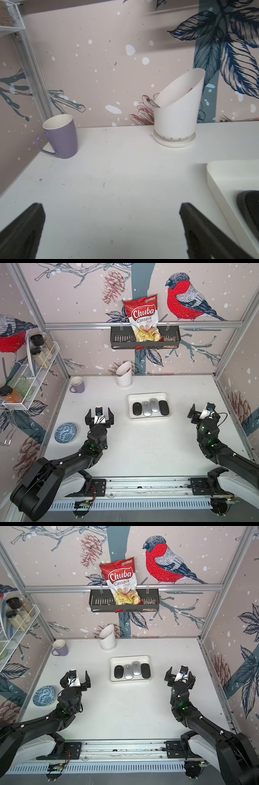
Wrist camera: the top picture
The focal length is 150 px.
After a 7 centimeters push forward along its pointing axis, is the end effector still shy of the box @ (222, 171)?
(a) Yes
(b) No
(a) Yes
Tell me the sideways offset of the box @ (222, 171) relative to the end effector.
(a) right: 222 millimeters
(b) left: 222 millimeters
(a) right: 222 millimeters
